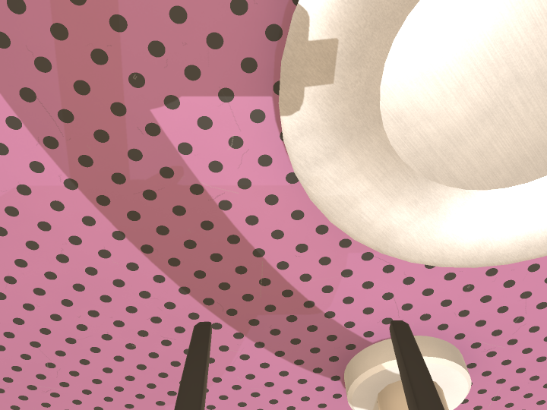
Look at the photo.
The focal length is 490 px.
Q: does the camera sit more than 0.43 metres from the plate at (x=422, y=124)
A: No
Q: So how far away from us is the point at (x=492, y=190) in this picture? I need it in metres.
A: About 0.260 metres
Q: Work out how far the point at (x=150, y=88) is from the camera's viewpoint. I need it in metres.
A: About 0.224 metres
Q: What distance is the point at (x=172, y=267) from the camera at? I need it in metres.
A: About 0.297 metres
